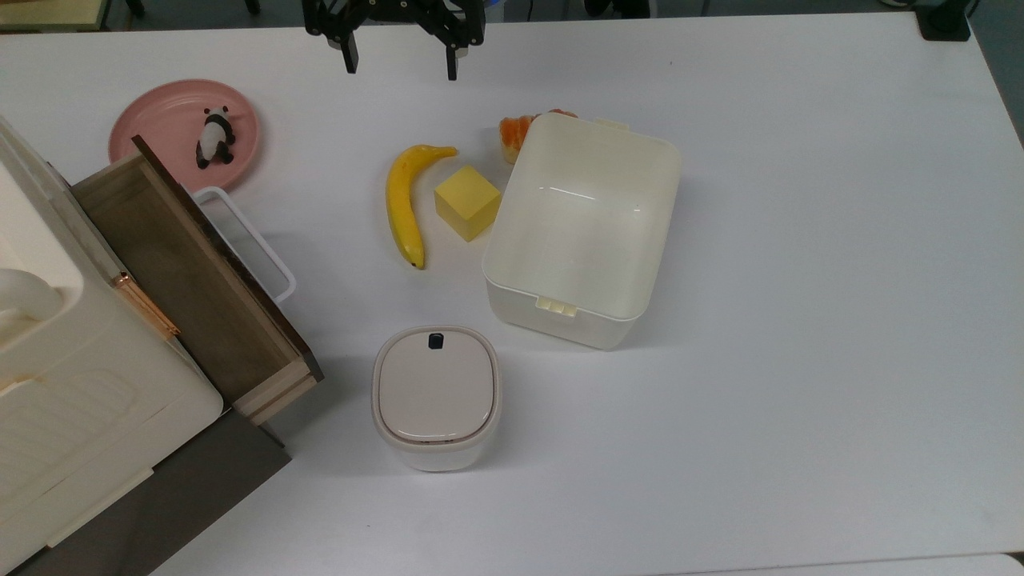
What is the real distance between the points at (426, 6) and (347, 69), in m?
0.108
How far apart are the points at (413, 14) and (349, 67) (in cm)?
9.6
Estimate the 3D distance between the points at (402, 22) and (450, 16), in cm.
4.3
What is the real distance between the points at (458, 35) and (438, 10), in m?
0.026
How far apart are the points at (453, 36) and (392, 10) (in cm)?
5.4
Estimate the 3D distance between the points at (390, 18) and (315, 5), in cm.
6.1
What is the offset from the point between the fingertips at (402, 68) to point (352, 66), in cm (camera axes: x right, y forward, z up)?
-4.4, -0.9, -0.1
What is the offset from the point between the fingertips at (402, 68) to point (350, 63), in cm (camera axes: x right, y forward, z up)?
-4.5, -1.5, 0.0
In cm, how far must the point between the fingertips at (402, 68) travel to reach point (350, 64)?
4.8
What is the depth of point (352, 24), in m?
0.595
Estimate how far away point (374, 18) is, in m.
0.595
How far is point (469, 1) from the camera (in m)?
0.572
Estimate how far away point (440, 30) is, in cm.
59.4
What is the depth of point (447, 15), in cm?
61.1
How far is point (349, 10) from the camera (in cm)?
59.8
